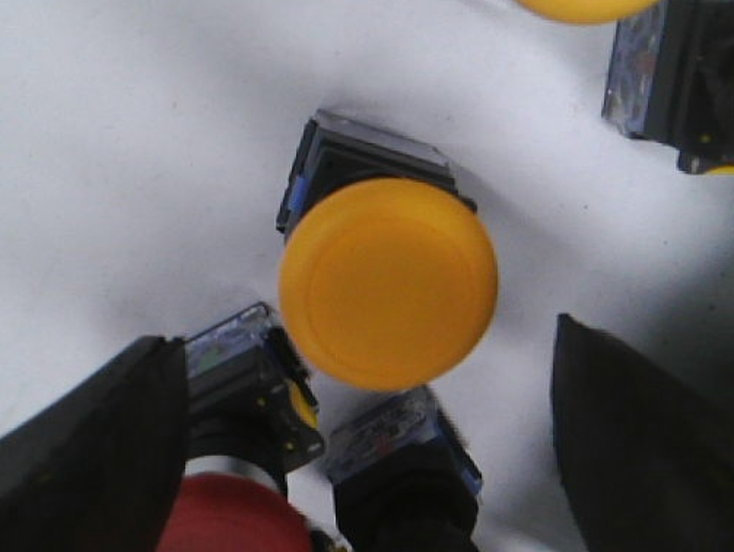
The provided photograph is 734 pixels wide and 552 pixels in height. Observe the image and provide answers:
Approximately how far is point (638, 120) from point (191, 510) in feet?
0.428

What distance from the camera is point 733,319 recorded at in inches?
8.61

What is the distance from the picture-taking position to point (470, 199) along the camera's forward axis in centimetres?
19.6

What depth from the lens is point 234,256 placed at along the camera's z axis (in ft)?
0.647

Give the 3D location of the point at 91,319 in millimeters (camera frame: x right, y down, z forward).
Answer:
(-76, 12, 200)

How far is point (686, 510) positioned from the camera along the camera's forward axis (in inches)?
3.24

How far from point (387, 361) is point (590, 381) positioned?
3.5 centimetres

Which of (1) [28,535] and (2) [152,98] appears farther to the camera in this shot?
(2) [152,98]

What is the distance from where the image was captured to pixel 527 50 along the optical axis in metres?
0.183

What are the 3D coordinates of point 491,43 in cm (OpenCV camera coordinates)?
(3.2, -6.0, 18.1)

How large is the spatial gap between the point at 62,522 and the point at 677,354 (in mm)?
192

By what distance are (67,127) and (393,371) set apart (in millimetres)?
110

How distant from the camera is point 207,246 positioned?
195 mm

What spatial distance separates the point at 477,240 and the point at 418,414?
96mm

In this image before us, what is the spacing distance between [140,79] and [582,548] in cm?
20.2

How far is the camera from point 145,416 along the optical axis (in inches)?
3.93

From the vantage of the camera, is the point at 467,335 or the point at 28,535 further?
the point at 467,335

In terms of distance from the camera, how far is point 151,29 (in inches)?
6.79

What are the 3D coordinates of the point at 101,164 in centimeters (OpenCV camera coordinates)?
(-6.9, -2.9, 18.4)

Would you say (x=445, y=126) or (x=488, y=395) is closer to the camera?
(x=445, y=126)

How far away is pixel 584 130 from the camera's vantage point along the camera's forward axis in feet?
0.631

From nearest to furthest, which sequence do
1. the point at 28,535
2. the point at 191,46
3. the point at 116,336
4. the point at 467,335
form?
the point at 28,535 → the point at 467,335 → the point at 191,46 → the point at 116,336

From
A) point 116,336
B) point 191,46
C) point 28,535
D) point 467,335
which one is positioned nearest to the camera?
point 28,535
